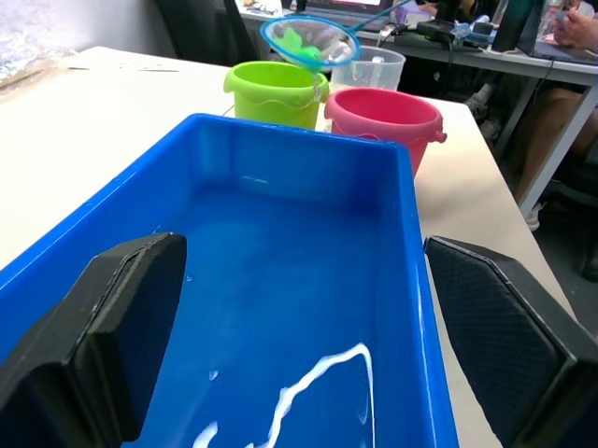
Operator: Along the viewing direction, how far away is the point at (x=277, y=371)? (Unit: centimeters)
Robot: Close to 20.9 centimeters.
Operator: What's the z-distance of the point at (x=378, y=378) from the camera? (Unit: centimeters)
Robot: Roughly 19.5 centimeters from the viewpoint.
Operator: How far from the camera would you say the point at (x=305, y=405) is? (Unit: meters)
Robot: I'd say 0.193 meters.
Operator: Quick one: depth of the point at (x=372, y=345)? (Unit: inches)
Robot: 8.7 inches.
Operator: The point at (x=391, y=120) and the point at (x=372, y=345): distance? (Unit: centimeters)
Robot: Roughly 28.8 centimeters in a straight line.
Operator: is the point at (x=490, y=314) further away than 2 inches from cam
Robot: yes
